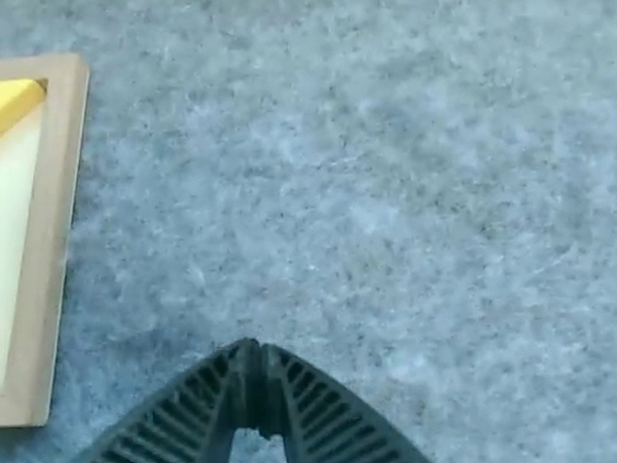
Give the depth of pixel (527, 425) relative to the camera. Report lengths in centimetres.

14.1cm

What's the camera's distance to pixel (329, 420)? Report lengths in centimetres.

9.9cm

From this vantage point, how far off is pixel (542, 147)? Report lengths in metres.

0.168m

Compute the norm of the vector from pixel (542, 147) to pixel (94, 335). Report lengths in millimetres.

142mm

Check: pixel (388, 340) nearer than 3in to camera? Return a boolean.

False

